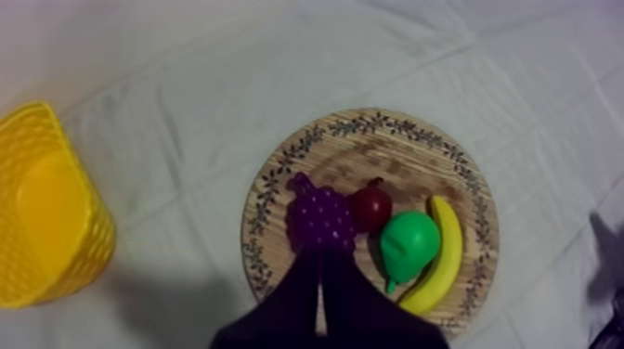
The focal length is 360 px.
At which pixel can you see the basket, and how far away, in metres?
(47,204), 0.411 metres

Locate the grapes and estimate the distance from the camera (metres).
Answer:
(318,215), 0.381 metres

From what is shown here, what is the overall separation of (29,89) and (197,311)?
479mm

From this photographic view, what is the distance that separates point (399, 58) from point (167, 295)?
461 millimetres

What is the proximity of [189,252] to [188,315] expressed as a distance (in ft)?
0.26

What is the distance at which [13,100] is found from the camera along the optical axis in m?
0.46

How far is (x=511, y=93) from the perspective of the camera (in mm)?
507

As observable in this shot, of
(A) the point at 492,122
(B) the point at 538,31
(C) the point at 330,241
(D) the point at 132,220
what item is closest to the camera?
(C) the point at 330,241

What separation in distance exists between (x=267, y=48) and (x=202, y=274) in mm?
327

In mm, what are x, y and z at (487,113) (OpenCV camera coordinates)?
(267, -97, 492)

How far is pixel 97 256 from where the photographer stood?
0.35 m

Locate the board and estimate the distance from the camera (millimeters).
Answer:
[371, 122], 464 millimeters

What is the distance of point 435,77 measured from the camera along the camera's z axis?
50.5 centimetres

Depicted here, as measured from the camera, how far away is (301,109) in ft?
1.56

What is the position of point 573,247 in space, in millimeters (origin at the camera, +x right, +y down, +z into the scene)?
(400, 107, 436)

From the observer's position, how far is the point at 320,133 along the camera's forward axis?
0.46 metres

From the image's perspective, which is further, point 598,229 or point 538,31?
point 538,31

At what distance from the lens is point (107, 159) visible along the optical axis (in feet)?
1.44

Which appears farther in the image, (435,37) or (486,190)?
(435,37)

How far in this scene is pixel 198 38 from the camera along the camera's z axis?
0.50m
